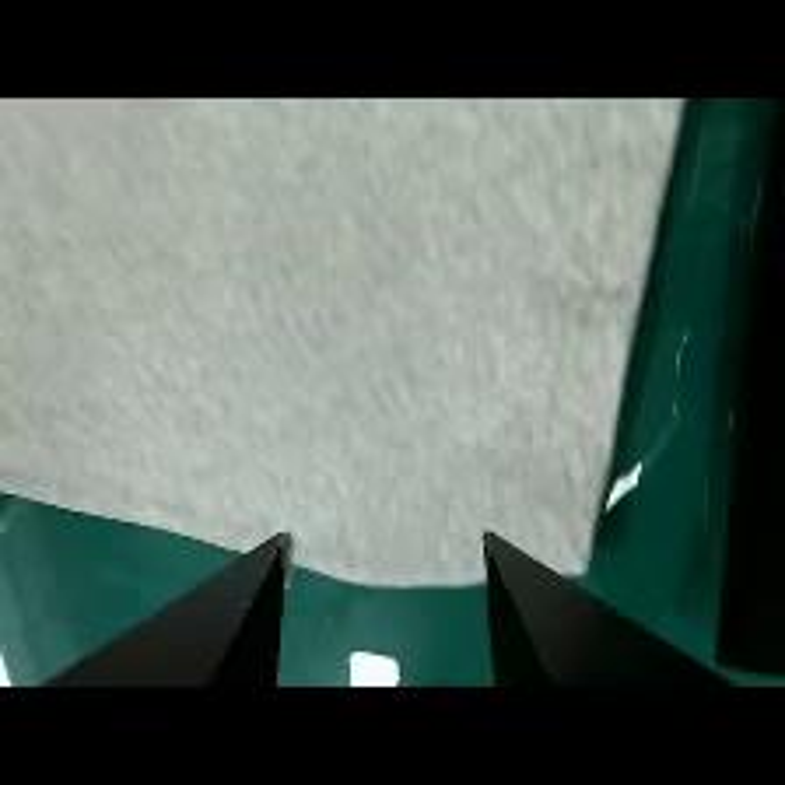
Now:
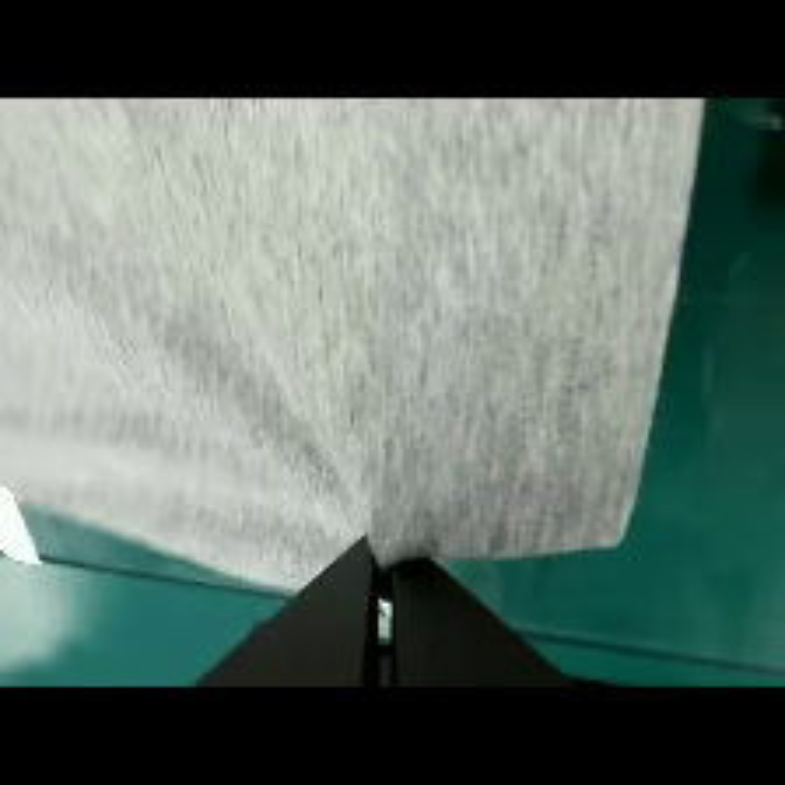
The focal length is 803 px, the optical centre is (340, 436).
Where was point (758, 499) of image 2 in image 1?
out of view
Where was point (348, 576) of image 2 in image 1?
on the gripper
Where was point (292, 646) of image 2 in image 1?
on the gripper
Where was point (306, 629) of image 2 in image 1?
on the gripper
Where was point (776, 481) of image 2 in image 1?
out of view
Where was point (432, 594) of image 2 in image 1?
on the gripper
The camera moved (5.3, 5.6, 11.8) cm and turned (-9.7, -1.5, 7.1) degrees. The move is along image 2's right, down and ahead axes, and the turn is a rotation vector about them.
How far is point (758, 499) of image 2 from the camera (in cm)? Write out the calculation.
In image 1: out of view, so can't triangulate
Depth by eye ~ 19.9 cm
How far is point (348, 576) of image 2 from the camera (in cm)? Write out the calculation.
In image 1: it moves with the camera, so can't triangulate
Depth by eye ~ 14.1 cm
